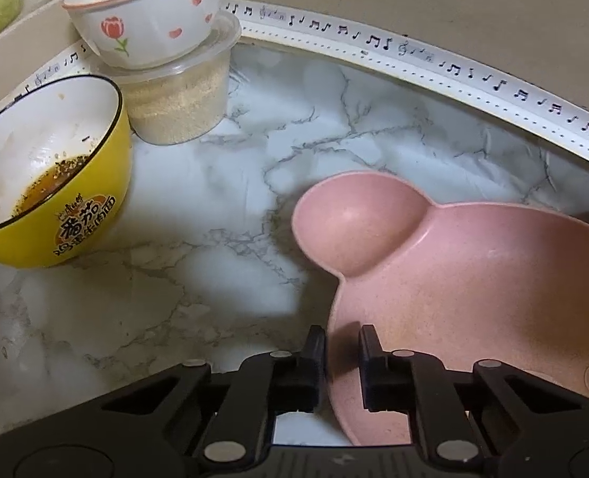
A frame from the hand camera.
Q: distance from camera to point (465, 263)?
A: 189 millimeters
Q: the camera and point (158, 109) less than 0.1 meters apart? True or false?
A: false
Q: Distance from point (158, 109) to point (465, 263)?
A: 219 millimeters
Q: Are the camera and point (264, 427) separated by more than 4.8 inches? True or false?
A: false
